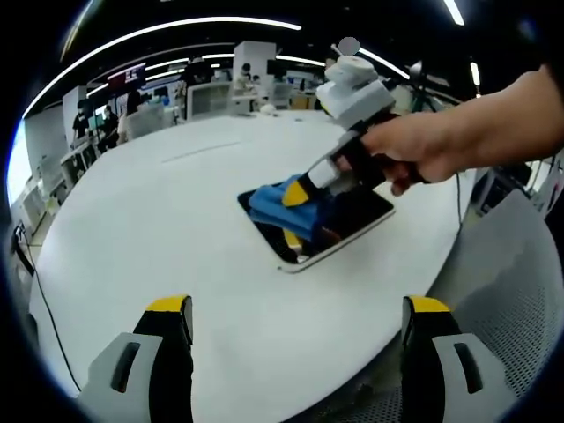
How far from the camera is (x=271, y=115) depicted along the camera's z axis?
0.954 meters

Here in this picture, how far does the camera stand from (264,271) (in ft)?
0.644

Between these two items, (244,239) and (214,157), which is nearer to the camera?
(244,239)

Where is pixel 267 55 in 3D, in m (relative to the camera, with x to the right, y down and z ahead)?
(-0.757, -4.964, 4.206)

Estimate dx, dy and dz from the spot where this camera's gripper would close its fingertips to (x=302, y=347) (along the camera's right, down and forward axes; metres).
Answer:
(0.012, 0.065, 0.010)

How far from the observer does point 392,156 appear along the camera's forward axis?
0.158 meters

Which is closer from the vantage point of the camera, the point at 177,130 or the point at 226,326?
the point at 226,326

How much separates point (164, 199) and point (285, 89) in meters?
3.292

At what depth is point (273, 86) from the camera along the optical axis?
259.1cm

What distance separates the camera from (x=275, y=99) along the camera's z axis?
2668 mm

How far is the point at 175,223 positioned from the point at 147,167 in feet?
1.034

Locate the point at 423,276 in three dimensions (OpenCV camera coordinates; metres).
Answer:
(0.174, 0.080, 0.194)

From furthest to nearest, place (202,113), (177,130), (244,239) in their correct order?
(202,113)
(177,130)
(244,239)

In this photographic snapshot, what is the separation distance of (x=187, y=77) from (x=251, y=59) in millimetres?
4185

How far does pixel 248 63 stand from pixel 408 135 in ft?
14.965

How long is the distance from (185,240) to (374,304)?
0.243m

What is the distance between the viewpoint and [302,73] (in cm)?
449.9

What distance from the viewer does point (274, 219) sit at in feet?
0.832

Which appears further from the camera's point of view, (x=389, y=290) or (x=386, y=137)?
(x=389, y=290)

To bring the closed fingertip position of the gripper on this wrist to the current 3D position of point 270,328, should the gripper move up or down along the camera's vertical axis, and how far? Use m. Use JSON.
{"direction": "down", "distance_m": 0.052}

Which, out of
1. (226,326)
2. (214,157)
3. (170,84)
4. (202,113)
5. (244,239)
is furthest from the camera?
(170,84)

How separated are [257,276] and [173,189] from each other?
0.843 ft

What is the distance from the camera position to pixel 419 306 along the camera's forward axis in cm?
8.0

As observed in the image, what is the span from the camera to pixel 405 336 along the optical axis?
7.0cm

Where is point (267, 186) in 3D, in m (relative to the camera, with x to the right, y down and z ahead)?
(-0.035, -0.042, 0.267)

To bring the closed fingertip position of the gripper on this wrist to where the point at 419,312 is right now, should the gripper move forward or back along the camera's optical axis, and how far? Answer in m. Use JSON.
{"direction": "back", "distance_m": 0.050}

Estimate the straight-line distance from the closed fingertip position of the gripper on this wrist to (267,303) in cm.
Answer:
5.9
